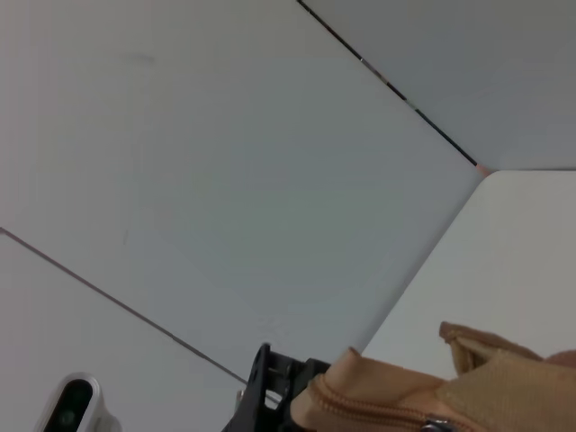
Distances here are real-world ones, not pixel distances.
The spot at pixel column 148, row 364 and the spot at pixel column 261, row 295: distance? 5.9 inches.
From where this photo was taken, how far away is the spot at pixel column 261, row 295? 25.7 inches.
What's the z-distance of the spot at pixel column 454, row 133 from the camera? 26.8 inches.
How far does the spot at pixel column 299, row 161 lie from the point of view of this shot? 25.7 inches.
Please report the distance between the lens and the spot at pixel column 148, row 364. 24.4 inches.
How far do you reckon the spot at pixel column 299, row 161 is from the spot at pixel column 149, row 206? 7.1 inches.
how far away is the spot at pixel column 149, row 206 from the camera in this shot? 23.9 inches.
